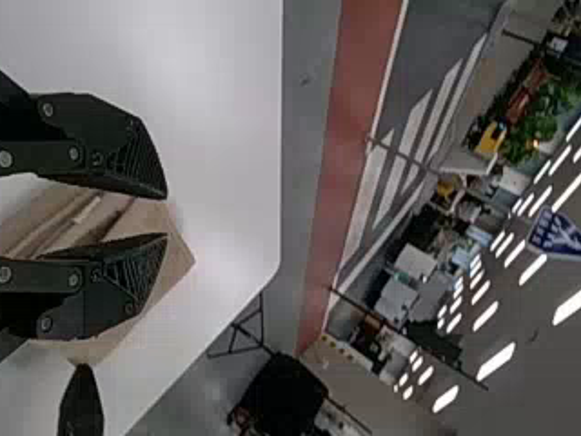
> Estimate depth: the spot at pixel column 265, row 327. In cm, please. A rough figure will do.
Close to 405 centimetres.
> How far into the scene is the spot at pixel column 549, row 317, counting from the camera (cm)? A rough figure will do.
513 centimetres from the camera.
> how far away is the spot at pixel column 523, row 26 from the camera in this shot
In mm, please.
Close to 5769 millimetres.
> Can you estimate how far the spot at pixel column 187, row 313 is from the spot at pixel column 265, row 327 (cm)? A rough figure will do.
That's roughly 352 centimetres.
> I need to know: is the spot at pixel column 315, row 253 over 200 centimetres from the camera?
Yes
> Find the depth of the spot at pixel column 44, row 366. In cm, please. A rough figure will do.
It's 44 centimetres away.
